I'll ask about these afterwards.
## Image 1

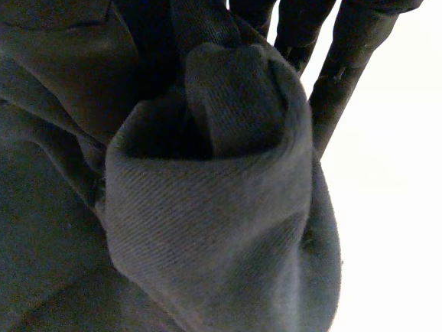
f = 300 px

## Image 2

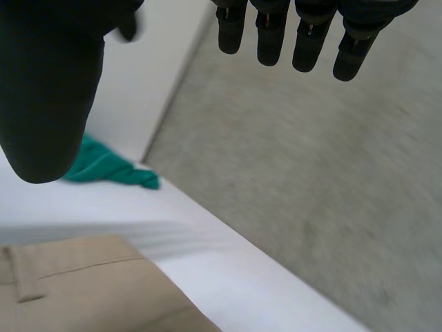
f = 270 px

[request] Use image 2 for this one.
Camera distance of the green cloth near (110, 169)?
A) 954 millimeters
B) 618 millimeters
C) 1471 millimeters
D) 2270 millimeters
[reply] B
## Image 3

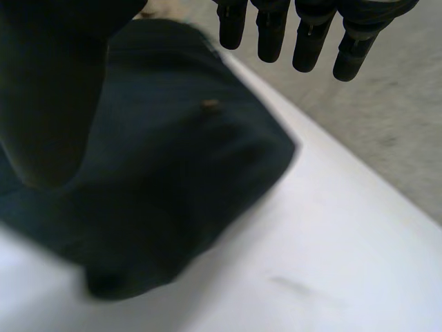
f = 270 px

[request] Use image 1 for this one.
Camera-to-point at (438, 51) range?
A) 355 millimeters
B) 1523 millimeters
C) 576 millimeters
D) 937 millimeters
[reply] C
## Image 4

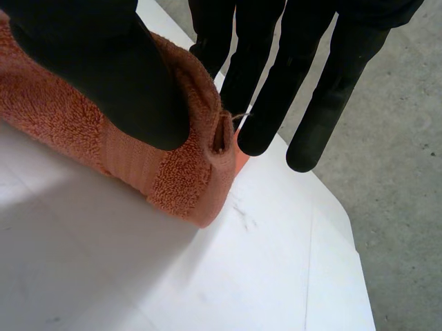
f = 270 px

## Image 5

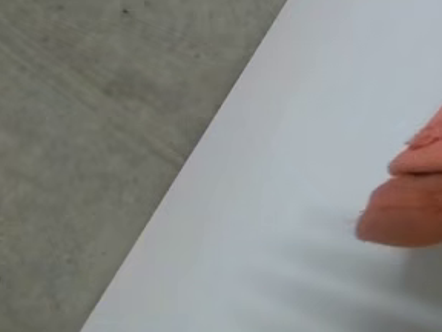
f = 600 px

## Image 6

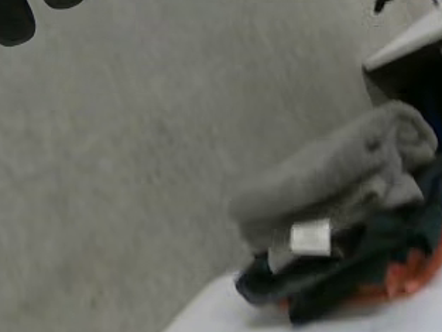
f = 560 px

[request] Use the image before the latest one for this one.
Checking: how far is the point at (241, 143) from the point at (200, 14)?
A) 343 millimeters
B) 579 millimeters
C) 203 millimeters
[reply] C
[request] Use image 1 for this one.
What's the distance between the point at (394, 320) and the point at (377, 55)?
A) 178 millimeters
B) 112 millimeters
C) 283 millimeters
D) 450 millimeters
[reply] D
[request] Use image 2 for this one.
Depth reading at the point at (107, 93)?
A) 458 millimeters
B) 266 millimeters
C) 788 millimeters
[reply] C
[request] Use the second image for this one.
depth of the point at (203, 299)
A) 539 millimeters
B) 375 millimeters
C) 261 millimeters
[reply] B
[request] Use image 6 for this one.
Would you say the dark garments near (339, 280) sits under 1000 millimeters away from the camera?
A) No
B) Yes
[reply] B
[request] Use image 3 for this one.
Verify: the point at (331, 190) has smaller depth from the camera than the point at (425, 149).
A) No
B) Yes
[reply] B
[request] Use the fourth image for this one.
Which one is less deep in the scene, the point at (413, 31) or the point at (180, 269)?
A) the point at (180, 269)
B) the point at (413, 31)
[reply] A
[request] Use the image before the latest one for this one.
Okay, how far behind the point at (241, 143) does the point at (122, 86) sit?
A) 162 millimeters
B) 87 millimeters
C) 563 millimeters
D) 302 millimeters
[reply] B
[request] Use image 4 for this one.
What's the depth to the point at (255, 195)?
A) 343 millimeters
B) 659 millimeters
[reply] A
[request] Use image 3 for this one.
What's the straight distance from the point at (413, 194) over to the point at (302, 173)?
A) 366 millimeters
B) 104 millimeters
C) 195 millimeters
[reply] A
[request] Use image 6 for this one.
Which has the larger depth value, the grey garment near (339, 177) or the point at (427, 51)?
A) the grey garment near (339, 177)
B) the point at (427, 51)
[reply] B
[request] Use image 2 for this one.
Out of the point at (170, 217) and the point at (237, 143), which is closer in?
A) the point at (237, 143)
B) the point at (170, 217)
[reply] B
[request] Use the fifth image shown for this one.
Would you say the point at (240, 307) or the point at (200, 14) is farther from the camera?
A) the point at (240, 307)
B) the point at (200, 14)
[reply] B
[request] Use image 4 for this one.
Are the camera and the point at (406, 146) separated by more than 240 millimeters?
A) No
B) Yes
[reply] B
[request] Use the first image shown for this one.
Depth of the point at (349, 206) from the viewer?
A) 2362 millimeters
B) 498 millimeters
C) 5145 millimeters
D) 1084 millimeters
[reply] B
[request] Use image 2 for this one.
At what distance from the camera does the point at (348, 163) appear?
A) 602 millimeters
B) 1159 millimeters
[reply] A
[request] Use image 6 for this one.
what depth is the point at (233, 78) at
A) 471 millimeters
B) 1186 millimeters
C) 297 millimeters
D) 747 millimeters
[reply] B
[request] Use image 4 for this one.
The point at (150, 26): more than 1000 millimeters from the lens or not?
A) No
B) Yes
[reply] A
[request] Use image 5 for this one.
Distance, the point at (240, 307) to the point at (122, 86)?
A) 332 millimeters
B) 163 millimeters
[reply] A
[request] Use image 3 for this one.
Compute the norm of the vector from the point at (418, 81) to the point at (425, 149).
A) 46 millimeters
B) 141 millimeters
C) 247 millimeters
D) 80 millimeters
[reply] B
